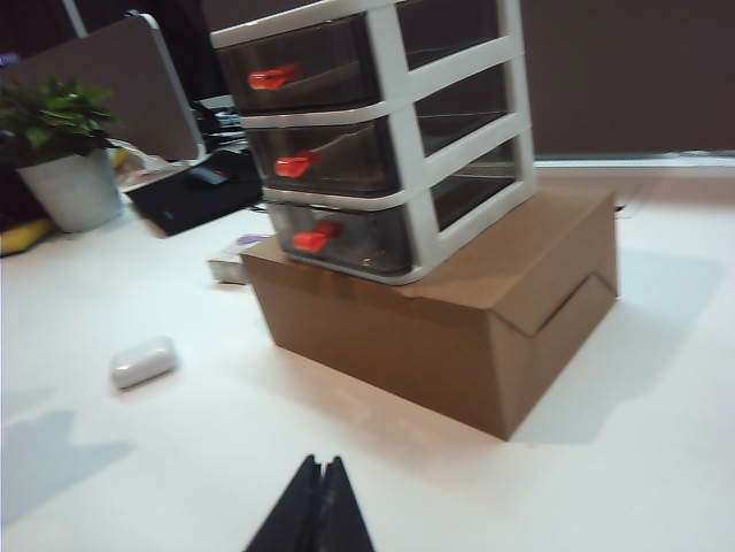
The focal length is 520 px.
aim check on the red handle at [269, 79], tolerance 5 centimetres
nope

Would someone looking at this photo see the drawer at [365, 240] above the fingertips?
Yep.

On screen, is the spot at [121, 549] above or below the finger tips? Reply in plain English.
The spot at [121, 549] appears below the finger tips in the image.

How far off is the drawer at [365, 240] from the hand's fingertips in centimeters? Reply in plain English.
The distance from the fingertips to the drawer at [365, 240] is 23 centimetres.

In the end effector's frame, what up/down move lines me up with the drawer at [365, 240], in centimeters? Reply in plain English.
The up/down offset of the drawer at [365, 240] from the tool axis, in the gripper frame, is 7 centimetres down.

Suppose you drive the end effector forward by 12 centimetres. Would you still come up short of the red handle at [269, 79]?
yep

